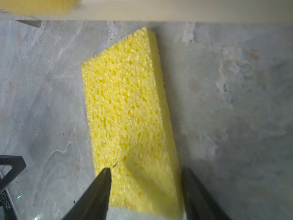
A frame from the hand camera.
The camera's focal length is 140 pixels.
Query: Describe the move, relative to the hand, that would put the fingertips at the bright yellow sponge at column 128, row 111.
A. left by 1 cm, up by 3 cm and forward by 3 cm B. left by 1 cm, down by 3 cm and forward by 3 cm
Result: A.
